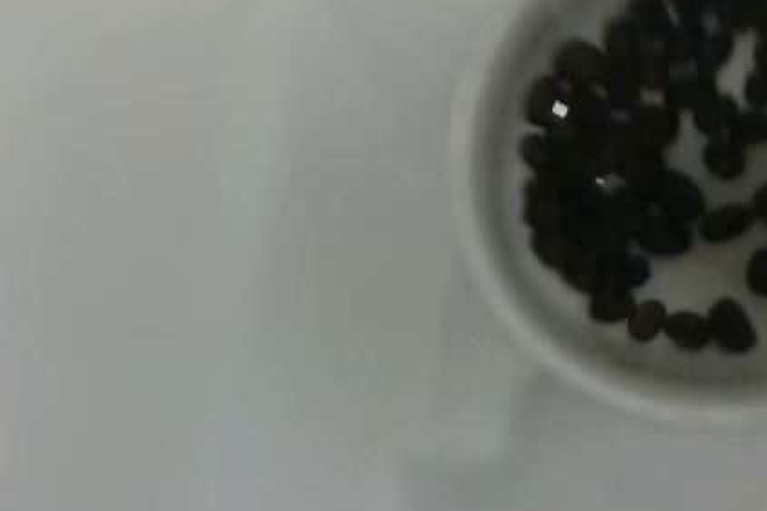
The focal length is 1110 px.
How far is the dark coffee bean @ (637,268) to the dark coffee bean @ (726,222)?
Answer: about 0.8 inches
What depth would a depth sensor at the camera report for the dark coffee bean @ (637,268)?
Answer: about 9.8 inches
